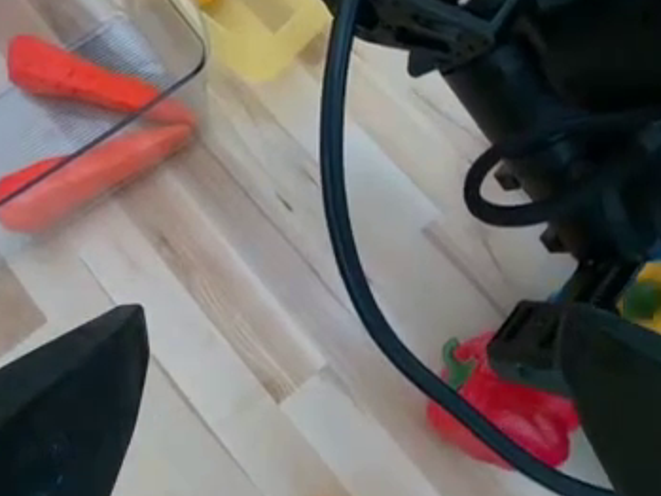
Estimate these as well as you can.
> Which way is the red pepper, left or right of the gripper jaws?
right
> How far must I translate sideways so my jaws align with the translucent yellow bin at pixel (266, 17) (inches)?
1.5 inches left
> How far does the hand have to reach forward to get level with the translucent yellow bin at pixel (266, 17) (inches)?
16.7 inches
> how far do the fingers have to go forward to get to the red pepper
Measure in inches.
7.5 inches
